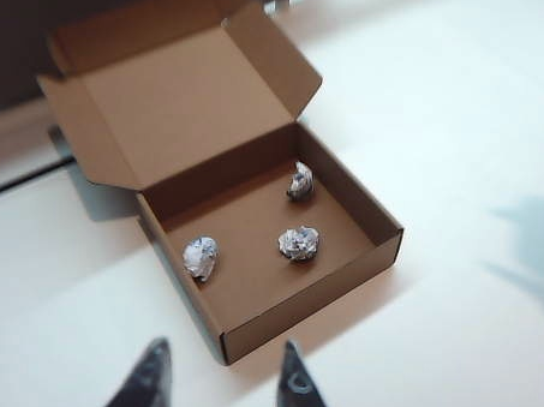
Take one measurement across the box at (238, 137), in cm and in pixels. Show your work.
Physical size ≈ 23.1 cm
Opposite edges: (138, 199), (315, 91)
Size in pixels = sqrt((315 - 138)^2 + (199 - 91)^2) = 207 px
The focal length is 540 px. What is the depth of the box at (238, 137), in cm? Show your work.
Depth = focal length * physical size / size in pixels = 540 * 23.1 / 207 = 60.3 cm
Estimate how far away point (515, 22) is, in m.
0.86
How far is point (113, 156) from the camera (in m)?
0.58
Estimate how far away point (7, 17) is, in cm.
64.6
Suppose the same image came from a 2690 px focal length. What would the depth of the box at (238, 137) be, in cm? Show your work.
Depth = focal length * physical size / size in pixels = 2690 * 23.1 / 207 = 300.2 cm
